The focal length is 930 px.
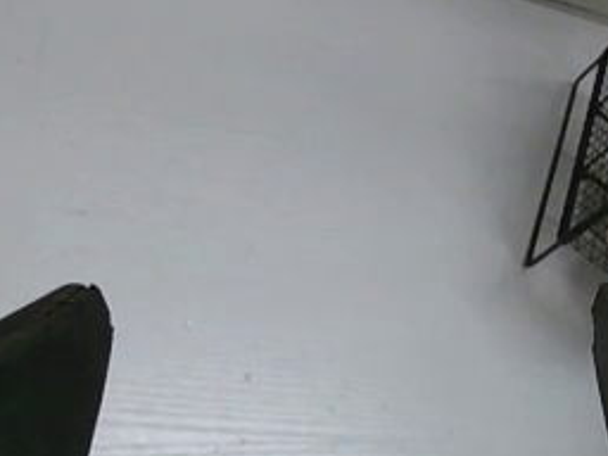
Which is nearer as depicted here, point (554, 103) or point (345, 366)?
point (345, 366)

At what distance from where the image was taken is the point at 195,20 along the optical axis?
603mm

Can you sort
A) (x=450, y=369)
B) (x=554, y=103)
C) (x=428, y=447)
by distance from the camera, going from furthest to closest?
(x=554, y=103) → (x=450, y=369) → (x=428, y=447)

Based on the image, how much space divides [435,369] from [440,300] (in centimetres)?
4.9

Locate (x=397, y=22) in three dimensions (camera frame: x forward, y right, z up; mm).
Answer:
(699, 72, 156)

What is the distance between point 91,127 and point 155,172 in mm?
43

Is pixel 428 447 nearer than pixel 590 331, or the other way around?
pixel 428 447

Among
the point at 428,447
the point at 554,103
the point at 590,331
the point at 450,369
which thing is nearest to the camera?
the point at 428,447

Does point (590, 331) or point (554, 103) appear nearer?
point (590, 331)

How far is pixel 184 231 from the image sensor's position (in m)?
0.518

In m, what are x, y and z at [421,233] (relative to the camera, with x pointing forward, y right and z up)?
(0.601, 0.077, -0.004)

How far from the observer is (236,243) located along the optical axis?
20.88 inches

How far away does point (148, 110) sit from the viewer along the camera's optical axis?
0.549 metres

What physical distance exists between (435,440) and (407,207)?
15.7 centimetres

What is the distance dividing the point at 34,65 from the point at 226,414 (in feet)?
0.729

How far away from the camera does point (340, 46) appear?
2.151 ft

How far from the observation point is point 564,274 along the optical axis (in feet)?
2.108

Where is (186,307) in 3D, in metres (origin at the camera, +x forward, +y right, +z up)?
(0.496, -0.061, -0.041)

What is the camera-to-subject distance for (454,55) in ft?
2.336

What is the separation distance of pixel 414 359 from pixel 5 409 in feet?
1.465

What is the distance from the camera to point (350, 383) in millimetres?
518

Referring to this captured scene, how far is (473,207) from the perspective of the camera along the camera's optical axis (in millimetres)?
635

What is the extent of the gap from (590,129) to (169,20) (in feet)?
1.049
